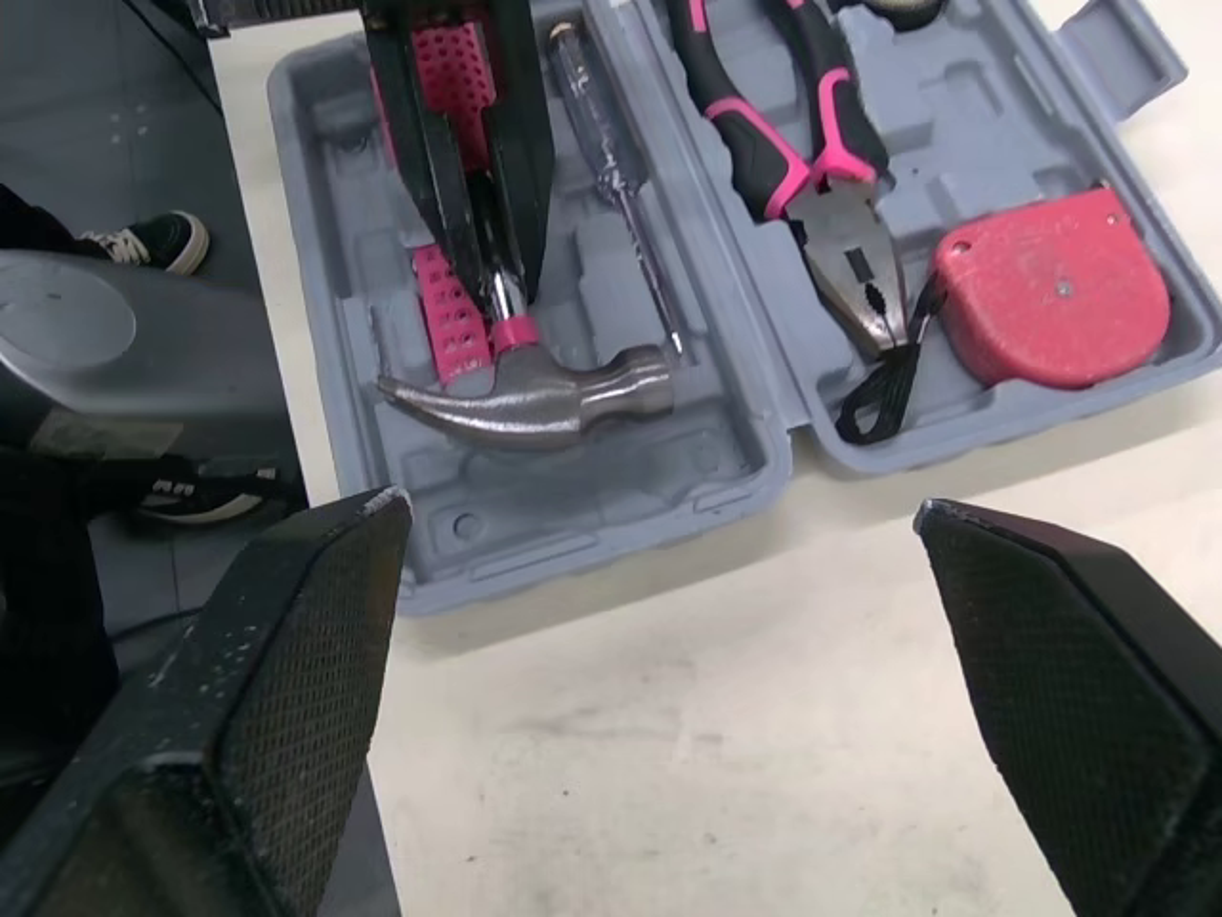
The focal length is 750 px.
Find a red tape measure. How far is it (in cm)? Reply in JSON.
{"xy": [1051, 287], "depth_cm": 20.8}
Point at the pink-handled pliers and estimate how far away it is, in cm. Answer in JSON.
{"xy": [848, 138], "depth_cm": 22.7}
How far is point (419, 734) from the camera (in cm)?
20.1
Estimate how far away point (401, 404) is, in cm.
18.3
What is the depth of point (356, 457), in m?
0.206
